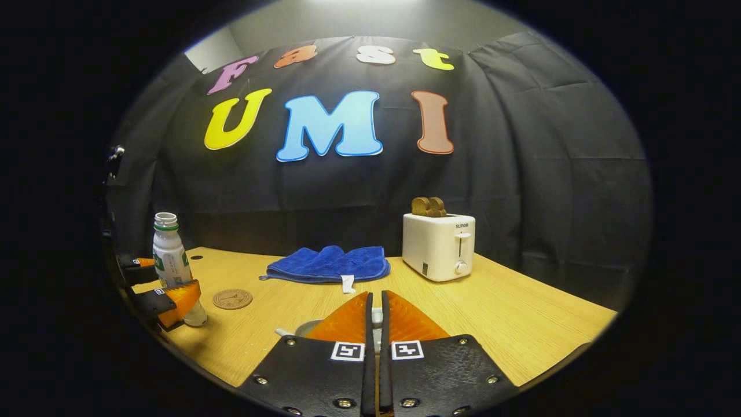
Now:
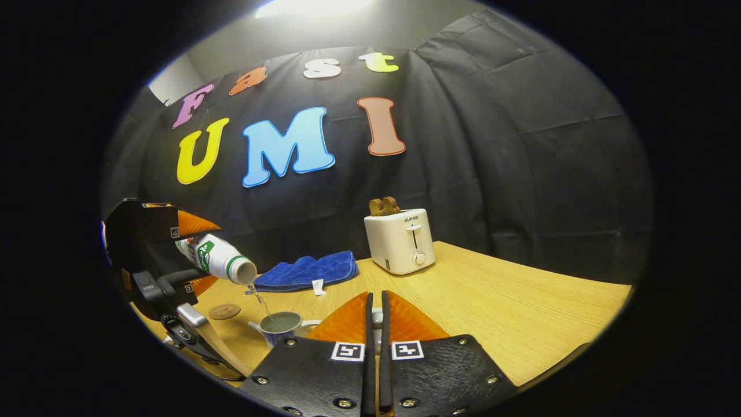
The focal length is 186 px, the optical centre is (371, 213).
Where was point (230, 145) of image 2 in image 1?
[269, 116]
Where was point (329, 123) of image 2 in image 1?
[380, 109]
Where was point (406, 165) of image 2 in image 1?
[451, 167]
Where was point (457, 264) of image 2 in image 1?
[493, 278]
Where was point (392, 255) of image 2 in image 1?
[433, 260]
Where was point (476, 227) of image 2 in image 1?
[508, 243]
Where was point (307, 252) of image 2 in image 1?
[336, 242]
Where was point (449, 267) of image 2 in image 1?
[485, 280]
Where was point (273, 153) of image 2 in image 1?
[316, 130]
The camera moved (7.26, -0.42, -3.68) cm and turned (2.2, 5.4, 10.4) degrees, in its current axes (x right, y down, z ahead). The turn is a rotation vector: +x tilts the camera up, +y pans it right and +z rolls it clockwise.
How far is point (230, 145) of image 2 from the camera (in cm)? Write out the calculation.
Same point in image 1: (269, 116)
Lens distortion: too large to triangulate
Estimated depth ~ 62.5 cm
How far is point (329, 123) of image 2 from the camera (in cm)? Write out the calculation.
Same point in image 1: (380, 109)
Lens distortion: too large to triangulate
Estimated depth ~ 70.4 cm
